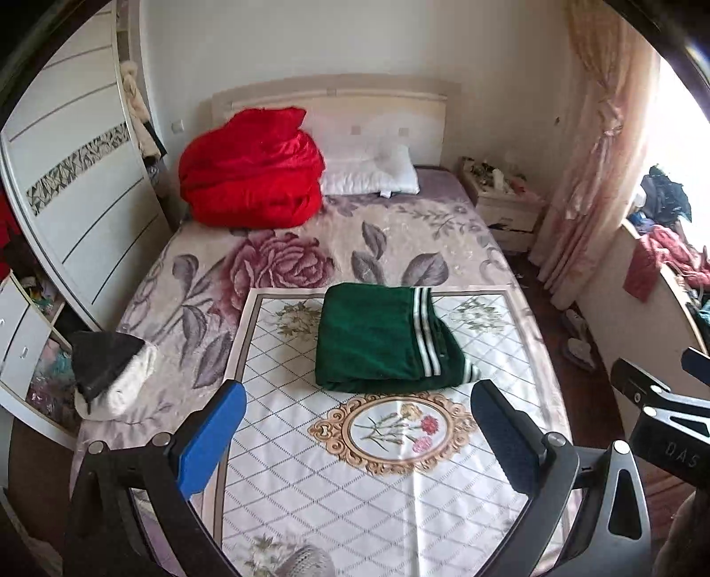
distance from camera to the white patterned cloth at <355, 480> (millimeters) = 452
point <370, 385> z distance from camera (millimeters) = 584
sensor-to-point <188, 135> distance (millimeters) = 1246
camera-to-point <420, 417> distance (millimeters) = 537
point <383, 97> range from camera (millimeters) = 1104
